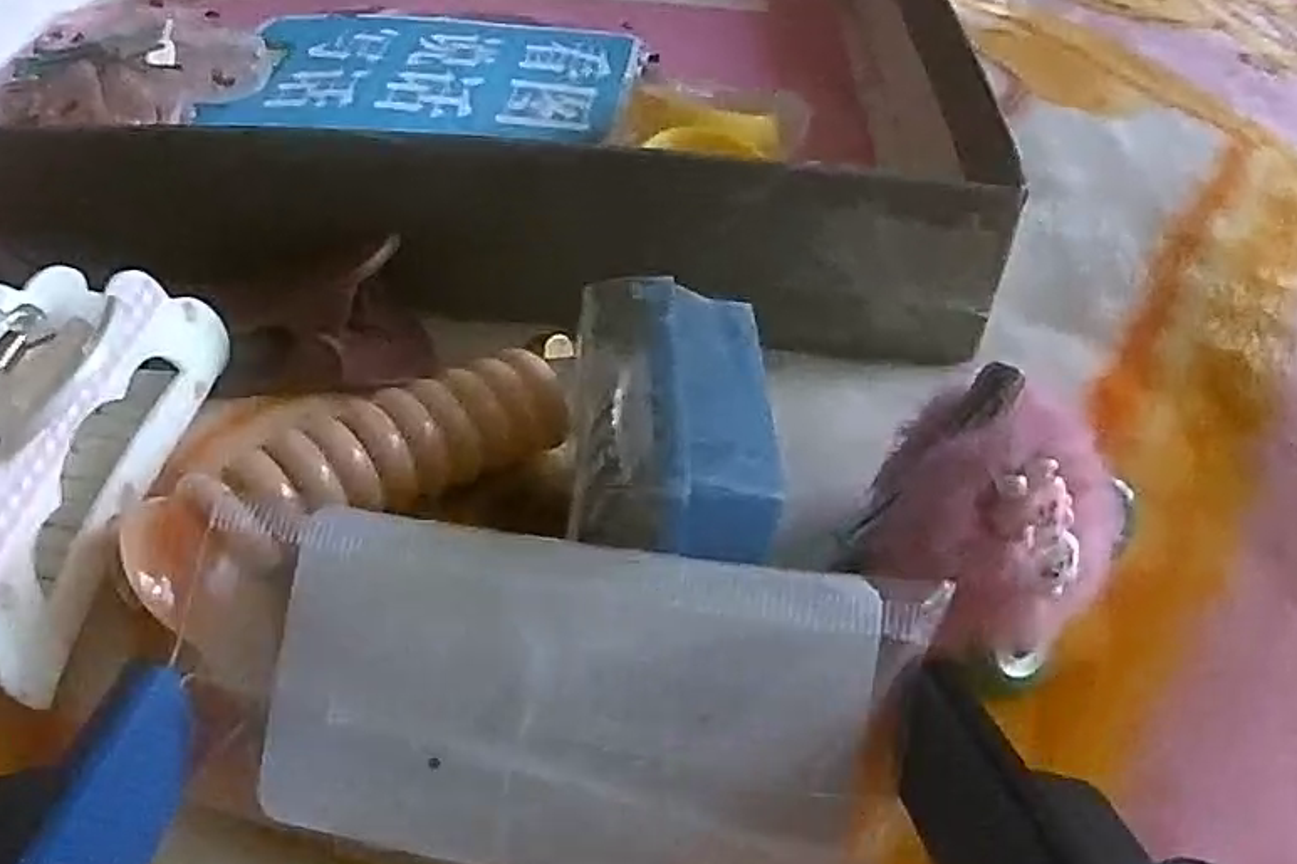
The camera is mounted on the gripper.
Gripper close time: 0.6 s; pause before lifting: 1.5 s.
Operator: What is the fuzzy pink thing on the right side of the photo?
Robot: It is a fluffy pink ornament or accessory with small beads on it.
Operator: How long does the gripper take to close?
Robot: The gripper takes 0.6 s to close.
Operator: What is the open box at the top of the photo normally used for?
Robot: Holding or storing things.
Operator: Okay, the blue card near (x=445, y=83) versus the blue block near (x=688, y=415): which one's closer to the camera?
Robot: The blue block.
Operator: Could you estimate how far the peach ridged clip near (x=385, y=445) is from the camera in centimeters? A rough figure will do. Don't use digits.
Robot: Fourteen centimetres.
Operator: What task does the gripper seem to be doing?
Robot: It seems to be picking up or moving a clear plastic sleeve.
